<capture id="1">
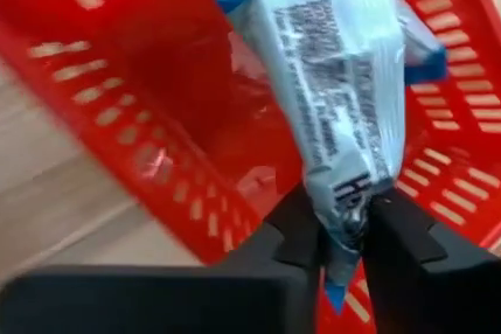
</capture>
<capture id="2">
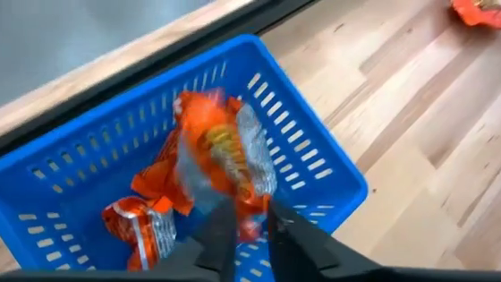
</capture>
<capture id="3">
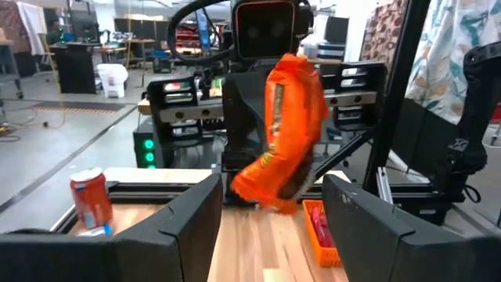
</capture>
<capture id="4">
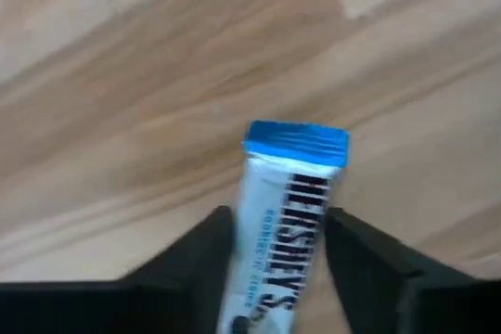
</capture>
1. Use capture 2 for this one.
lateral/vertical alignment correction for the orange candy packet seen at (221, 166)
13 millimeters to the left, 1 millimeter up.
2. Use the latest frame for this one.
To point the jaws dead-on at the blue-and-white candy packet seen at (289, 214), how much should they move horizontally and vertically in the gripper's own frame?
0 millimeters to the right, 11 millimeters up.
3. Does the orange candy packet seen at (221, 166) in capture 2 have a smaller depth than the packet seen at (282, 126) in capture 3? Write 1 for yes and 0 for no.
0
